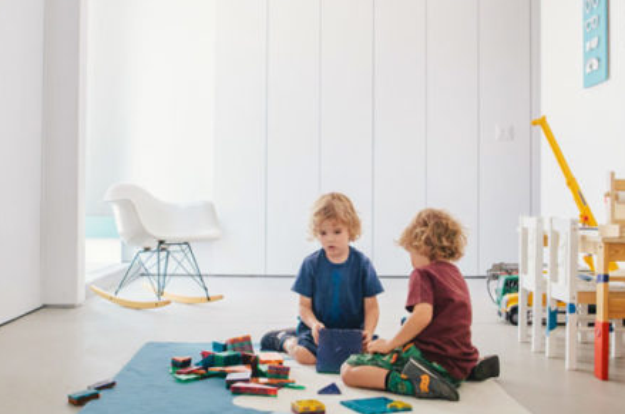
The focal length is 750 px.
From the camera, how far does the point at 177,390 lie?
8.28ft

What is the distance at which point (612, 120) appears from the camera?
4.31 m

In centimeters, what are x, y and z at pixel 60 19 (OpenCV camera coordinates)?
(-152, -114, 442)

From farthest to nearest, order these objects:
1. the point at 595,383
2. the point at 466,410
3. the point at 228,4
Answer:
1. the point at 228,4
2. the point at 595,383
3. the point at 466,410

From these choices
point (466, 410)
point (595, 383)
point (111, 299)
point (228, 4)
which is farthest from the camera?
point (228, 4)

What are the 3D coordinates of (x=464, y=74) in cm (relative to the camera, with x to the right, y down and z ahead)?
(130, -114, 642)

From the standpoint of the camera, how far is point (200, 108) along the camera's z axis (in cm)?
666

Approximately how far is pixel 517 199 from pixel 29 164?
13.3 feet

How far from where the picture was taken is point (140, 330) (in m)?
3.74

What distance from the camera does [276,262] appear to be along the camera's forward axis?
6.34 m

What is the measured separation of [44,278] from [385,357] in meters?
2.64

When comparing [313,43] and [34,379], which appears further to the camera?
[313,43]

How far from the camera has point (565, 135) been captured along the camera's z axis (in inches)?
197

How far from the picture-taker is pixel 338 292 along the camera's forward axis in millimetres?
2931

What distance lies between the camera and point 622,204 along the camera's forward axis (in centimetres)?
314

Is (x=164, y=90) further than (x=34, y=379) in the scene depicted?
Yes

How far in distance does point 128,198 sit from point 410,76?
2746 mm

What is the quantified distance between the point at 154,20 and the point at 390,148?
2.43m

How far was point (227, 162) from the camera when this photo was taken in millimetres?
6315

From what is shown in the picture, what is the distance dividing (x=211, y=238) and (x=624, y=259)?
3.31 metres

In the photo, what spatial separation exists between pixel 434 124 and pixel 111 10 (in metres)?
3.07

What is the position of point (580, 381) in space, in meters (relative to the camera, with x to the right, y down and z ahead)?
(0.99, 0.65, 2.84)

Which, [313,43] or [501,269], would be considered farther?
[313,43]
